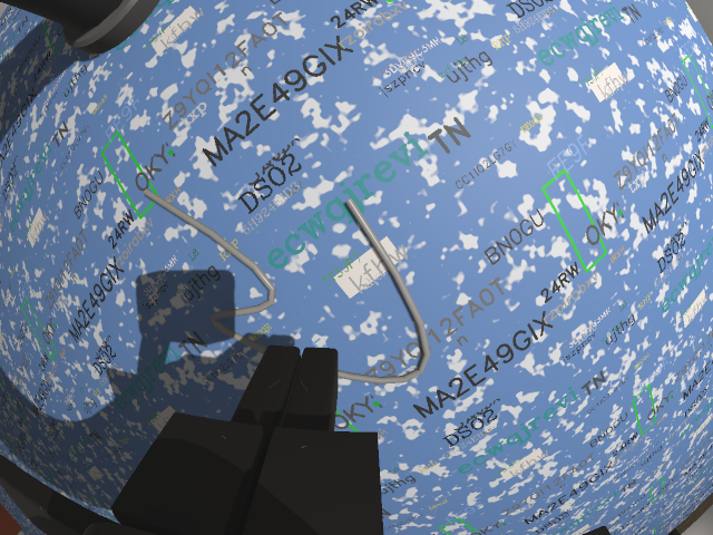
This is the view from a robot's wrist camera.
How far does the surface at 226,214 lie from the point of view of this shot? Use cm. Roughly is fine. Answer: 16 cm from the camera.
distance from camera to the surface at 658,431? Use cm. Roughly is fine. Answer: About 18 cm from the camera.
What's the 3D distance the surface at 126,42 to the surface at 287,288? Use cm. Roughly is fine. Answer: About 19 cm.
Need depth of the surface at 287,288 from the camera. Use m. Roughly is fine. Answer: I'd say 0.16 m.
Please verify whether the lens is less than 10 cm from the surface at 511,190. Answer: No
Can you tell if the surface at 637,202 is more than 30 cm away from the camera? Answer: No
